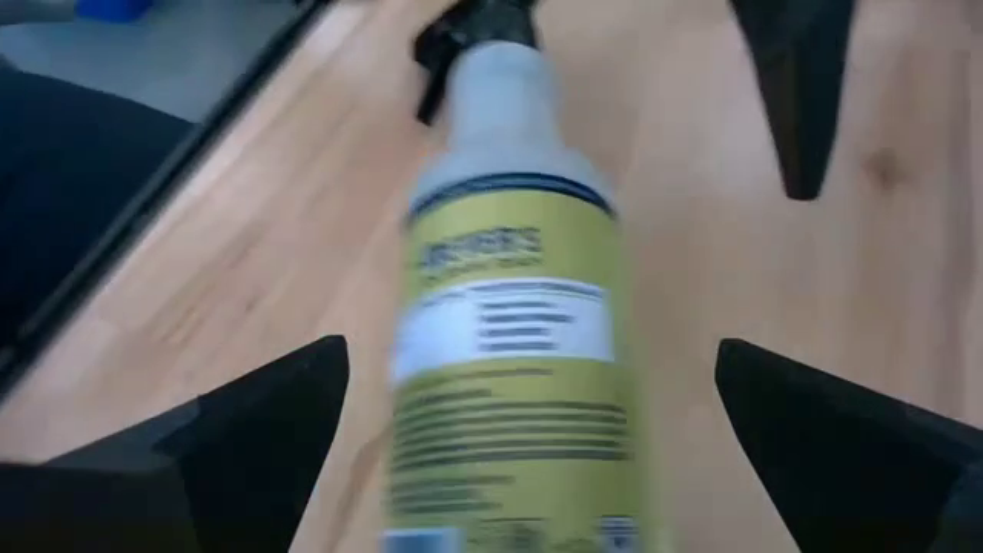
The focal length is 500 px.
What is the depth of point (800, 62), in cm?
11.0
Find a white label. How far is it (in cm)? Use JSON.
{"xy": [507, 317], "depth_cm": 11.1}
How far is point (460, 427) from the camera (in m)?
0.10
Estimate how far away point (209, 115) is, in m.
0.25
